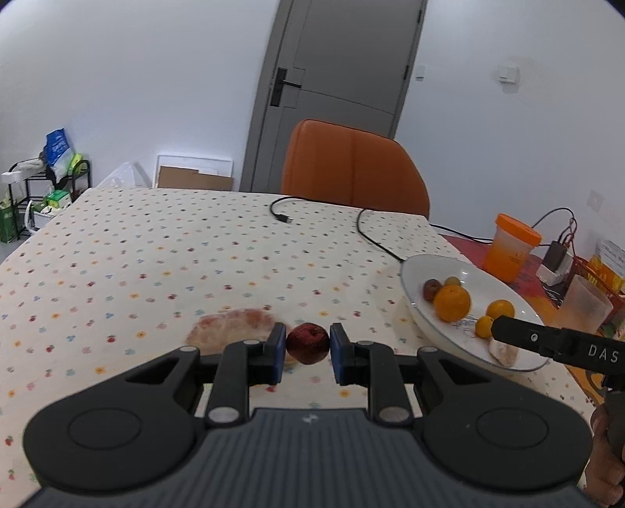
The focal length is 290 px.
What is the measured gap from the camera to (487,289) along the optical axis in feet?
1.14

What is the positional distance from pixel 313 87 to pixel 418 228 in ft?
4.24

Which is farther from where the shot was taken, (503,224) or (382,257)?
(503,224)

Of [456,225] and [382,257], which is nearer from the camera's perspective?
[382,257]

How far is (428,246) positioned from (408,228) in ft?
0.23

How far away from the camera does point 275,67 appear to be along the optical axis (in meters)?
1.34

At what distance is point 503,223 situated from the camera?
1.437ft

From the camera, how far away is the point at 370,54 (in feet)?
4.55

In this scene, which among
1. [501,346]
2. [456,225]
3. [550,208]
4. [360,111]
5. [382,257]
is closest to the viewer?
[501,346]

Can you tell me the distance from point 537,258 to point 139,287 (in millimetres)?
963

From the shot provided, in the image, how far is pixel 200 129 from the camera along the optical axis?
4.744 feet

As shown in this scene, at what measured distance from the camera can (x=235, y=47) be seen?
1.24 m

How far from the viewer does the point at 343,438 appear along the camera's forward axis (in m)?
0.05

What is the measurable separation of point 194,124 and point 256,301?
1.53m

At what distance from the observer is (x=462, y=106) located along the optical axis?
43.22 inches

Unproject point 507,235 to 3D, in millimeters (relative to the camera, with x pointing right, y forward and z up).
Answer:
(353, 434, 47)

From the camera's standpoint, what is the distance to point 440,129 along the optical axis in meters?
1.28

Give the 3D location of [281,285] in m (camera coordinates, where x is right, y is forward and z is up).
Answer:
(-0.030, 0.300, -0.025)

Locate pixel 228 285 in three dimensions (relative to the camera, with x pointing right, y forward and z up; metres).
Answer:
(-0.081, 0.279, -0.024)

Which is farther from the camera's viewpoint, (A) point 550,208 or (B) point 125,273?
(A) point 550,208

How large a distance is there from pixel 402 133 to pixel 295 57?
2.577 feet

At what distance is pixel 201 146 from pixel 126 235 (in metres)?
1.40

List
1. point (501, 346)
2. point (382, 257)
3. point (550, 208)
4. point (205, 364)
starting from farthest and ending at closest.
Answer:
1. point (550, 208)
2. point (382, 257)
3. point (501, 346)
4. point (205, 364)
